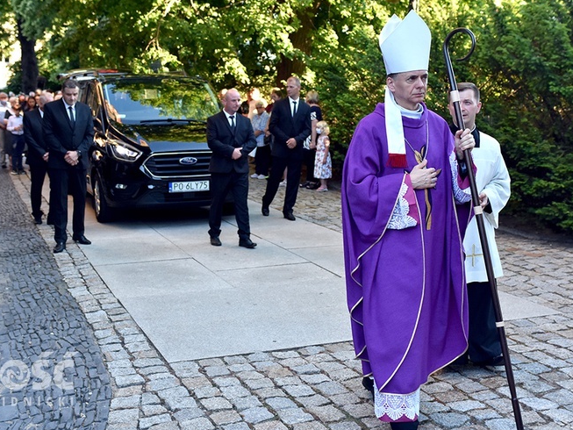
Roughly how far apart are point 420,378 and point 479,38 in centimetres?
769

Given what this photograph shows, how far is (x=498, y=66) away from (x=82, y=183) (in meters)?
5.43

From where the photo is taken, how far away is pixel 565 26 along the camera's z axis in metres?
9.82

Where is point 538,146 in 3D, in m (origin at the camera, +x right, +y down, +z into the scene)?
(3.01, -0.81, 10.06)

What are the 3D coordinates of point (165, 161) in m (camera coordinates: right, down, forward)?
(-1.61, -0.71, 11.14)

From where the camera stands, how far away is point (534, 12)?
10.1m

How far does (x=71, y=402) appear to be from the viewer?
196 inches

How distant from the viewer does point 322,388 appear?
5127mm

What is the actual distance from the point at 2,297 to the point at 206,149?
443 centimetres

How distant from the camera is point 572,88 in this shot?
379 inches

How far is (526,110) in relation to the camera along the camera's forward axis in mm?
10627

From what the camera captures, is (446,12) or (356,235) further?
(446,12)

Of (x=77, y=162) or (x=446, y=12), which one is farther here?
(x=446, y=12)

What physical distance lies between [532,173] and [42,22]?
16530mm

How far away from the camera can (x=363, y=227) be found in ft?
14.3

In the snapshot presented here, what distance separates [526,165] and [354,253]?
20.7 ft

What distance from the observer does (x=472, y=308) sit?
17.8 feet

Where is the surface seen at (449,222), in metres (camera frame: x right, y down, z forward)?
(0.88, 0.04, 4.53)

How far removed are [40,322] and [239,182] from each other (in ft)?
12.2

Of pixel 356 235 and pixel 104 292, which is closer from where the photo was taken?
pixel 356 235

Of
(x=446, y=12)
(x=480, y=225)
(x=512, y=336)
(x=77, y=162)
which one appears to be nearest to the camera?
(x=480, y=225)

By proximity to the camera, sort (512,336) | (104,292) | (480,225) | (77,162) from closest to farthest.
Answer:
(480,225) → (512,336) → (104,292) → (77,162)

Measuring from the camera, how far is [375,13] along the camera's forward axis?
18.0 meters
